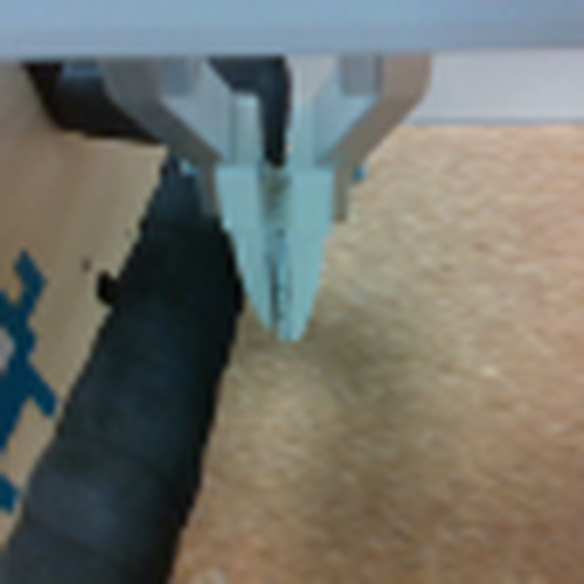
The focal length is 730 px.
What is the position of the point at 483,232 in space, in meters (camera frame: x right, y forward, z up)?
(0.094, 0.373, 0.031)

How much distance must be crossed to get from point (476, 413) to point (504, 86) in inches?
7.24

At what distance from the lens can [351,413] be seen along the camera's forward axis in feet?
1.066

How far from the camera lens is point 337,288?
1.203 feet

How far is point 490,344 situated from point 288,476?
0.358 feet

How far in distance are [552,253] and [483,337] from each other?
59 mm

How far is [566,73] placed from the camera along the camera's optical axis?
1.256 ft

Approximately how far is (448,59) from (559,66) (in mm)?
56

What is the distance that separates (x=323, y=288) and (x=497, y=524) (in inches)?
5.50

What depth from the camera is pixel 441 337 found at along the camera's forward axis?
34.1cm

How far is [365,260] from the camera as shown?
1.228 ft

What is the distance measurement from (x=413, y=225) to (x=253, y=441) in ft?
0.465

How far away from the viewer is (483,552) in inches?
10.98

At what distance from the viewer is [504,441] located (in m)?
0.305

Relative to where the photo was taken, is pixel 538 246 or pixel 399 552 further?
pixel 538 246

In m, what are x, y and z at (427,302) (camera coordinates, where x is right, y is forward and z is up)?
(0.062, 0.354, -0.005)

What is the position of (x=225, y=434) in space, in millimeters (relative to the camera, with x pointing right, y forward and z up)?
(-33, 329, -64)

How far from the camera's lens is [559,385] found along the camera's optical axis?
315 millimetres

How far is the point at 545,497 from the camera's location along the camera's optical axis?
0.288 meters

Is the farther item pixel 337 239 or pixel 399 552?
pixel 337 239
